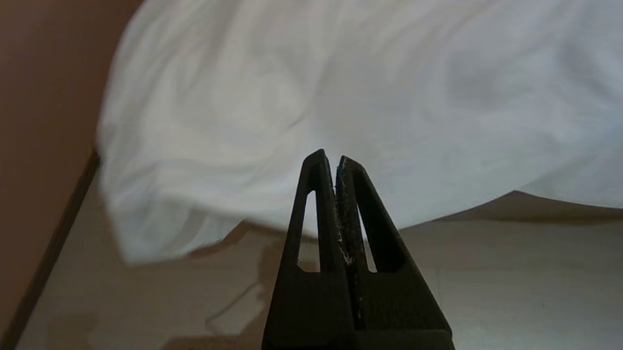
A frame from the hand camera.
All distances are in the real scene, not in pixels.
Question: Straight-line distance, pixel (x=74, y=148) to pixel (x=68, y=226)?
Answer: 28.1 cm

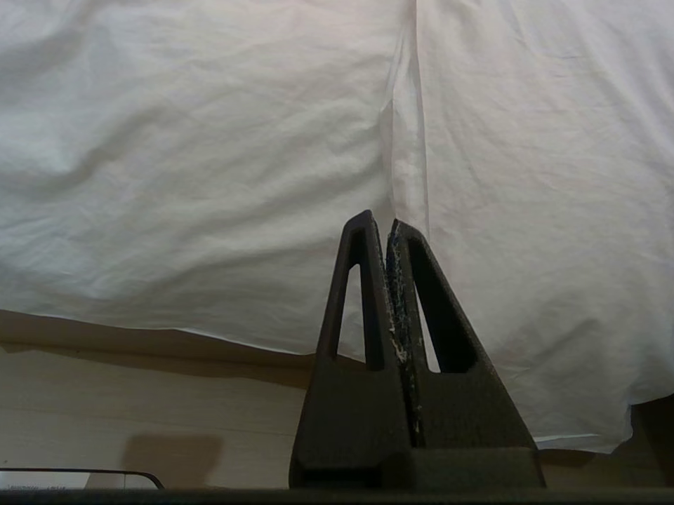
Question: Straight-line distance, pixel (x=514, y=158) to pixel (x=261, y=367)?
Answer: 66.2 cm

